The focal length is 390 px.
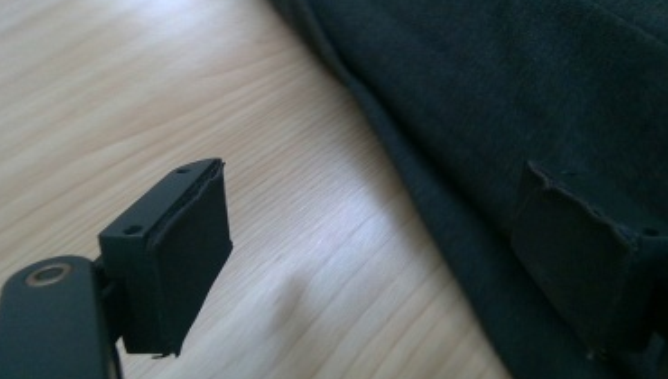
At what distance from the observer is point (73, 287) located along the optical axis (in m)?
0.066

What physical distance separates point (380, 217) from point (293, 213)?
0.113 ft

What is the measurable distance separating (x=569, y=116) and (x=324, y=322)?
12.3 cm

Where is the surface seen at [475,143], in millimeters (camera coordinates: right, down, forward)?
(58, -19, 159)

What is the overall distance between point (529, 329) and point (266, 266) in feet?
0.315

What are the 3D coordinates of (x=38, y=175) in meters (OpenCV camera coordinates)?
(-0.126, -0.006, 0.171)

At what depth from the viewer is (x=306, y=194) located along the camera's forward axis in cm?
16.0

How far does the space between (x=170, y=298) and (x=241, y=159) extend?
98 millimetres

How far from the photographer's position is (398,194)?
6.21 inches

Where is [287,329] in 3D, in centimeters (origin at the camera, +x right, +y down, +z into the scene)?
(-1.6, 4.9, 13.9)

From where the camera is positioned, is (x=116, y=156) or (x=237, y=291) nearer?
(x=237, y=291)

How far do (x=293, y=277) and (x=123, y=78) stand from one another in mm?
130

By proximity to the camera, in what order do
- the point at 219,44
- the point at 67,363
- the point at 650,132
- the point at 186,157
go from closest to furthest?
1. the point at 67,363
2. the point at 650,132
3. the point at 186,157
4. the point at 219,44

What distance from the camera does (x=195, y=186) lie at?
0.089m

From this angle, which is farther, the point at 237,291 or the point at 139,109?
the point at 139,109

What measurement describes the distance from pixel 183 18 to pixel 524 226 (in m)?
0.193

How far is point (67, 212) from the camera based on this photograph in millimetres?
163

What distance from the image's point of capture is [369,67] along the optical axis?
0.182 metres

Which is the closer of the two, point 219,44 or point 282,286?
point 282,286

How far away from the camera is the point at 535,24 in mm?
163

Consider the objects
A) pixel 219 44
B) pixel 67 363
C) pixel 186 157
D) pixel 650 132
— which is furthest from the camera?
pixel 219 44

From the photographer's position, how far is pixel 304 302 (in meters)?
0.142

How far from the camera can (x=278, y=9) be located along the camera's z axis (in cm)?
20.4
